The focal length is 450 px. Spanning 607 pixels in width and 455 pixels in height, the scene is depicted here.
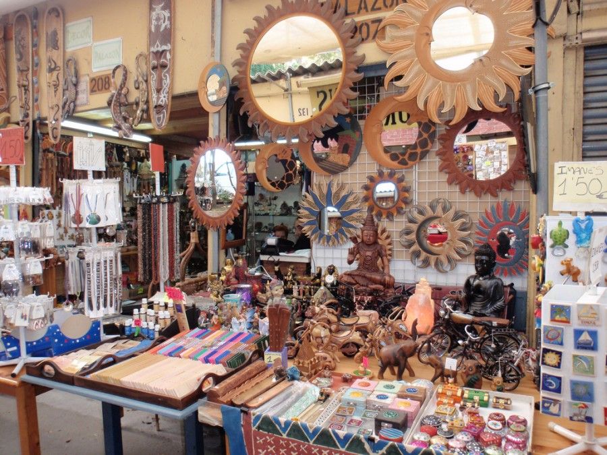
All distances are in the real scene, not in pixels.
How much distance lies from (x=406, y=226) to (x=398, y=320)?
108 centimetres

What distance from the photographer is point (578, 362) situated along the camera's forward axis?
1597mm

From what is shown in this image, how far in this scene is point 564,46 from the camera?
276 centimetres

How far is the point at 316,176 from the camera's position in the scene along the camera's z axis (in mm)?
3977

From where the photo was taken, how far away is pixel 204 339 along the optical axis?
9.36 feet

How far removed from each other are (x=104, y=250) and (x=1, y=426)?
61.4 inches

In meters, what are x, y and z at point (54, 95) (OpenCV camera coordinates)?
(-2.89, -1.53, 5.23)

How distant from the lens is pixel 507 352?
231cm

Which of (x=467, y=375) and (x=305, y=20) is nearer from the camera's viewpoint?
(x=467, y=375)

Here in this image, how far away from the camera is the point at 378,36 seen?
11.1 feet

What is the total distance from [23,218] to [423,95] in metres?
4.76

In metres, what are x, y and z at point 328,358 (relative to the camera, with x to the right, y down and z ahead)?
(0.14, 0.73, 2.50)

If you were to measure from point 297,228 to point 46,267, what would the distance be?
289 cm

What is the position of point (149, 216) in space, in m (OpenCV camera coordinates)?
(-1.56, -0.11, 4.57)

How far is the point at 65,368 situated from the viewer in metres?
2.55

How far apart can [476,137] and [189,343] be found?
2.47 m

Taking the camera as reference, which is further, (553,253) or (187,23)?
(187,23)

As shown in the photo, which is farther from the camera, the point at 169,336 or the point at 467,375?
the point at 169,336

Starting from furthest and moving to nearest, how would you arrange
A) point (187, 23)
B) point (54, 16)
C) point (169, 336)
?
1. point (54, 16)
2. point (187, 23)
3. point (169, 336)

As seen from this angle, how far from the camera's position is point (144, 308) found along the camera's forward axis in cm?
356

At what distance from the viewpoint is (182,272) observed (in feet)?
15.5

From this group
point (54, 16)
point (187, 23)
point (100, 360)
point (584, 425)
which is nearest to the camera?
point (584, 425)

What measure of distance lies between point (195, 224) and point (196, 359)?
2.84m
